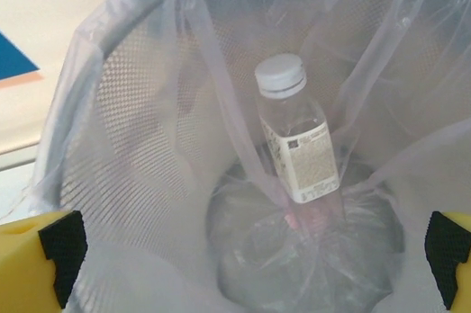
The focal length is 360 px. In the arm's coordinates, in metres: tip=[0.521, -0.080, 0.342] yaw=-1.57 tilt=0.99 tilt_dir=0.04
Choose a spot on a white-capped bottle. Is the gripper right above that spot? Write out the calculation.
White-capped bottle: pixel (296, 149)
Spot straight below the gripper: (272, 288)
Error right in the picture ~ 0.024 m
Error up in the picture ~ 0.094 m
Picture right, in the arm's axes = (cos(yaw), sin(yaw)) = (cos(-1.57), sin(-1.57)) = (0.001, -1.000)
Picture up, in the arm's axes = (-sin(yaw), cos(yaw)) = (1.000, 0.001)
Move = error right * picture right + error up * picture up = 0.024 * (0.001, -1.000) + 0.094 * (1.000, 0.001) = (0.094, -0.024) m
New position = tip + move = (0.521, -0.080) + (0.094, -0.024) = (0.615, -0.104) m
Distance to move = sqrt(0.094**2 + (-0.024)**2) = 0.097 m
Lined up (within 0.02 m)? 0.097 >= 0.02, so no
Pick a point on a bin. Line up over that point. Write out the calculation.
Bin: pixel (118, 122)
Spot straight below the gripper: (272, 288)
Error right in the picture ~ -0.081 m
Error up in the picture ~ 0.071 m
Picture right, in the arm's axes = (cos(yaw), sin(yaw)) = (cos(-1.57), sin(-1.57)) = (0.001, -1.000)
Picture up, in the arm's axes = (-sin(yaw), cos(yaw)) = (1.000, 0.001)
Move = error right * picture right + error up * picture up = -0.081 * (0.001, -1.000) + 0.071 * (1.000, 0.001) = (0.071, 0.081) m
New position = tip + move = (0.521, -0.080) + (0.071, 0.081) = (0.592, 0.001) m
Distance to move = sqrt(0.071**2 + 0.081**2) = 0.108 m
Lined up already (within 0.02 m)? 0.108 >= 0.02, so no
